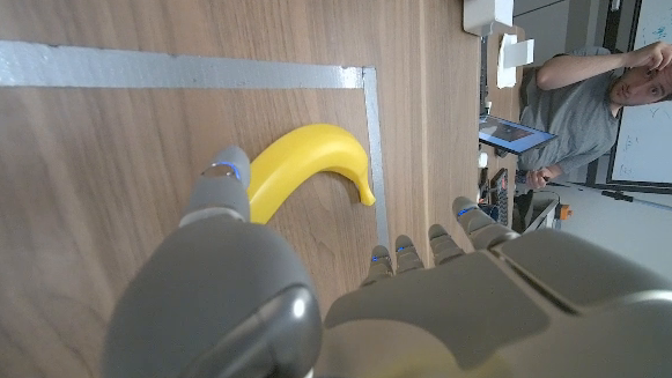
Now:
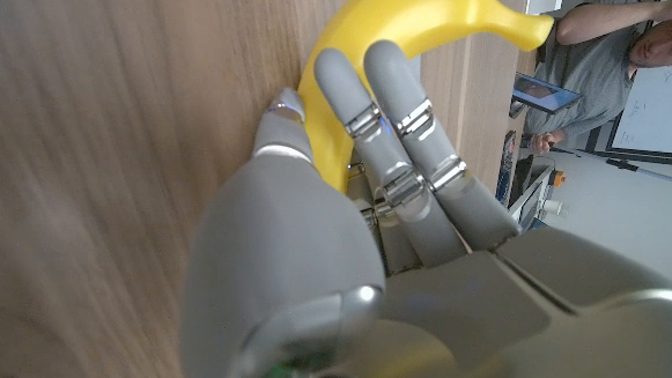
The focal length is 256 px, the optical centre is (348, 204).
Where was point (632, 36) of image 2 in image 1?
[609, 79]
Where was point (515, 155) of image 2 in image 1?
[510, 191]
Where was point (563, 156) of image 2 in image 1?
[565, 190]
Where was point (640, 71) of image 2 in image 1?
[626, 108]
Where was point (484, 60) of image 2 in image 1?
[442, 117]
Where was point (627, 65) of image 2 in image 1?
[609, 105]
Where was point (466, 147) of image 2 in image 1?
[435, 188]
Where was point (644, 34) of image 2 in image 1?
[621, 77]
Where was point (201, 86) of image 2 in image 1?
[209, 158]
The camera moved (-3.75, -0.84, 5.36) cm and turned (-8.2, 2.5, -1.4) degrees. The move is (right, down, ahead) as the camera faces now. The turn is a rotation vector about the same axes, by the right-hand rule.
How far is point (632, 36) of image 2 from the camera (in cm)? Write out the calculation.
Match in image 1: (609, 79)
Lens distortion: small, but non-square pixels can throw off triangulation
Depth ≈ 104.5 cm
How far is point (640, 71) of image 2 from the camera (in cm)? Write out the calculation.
Match in image 1: (626, 108)
Lens distortion: small, but non-square pixels can throw off triangulation
Depth ≈ 129.0 cm
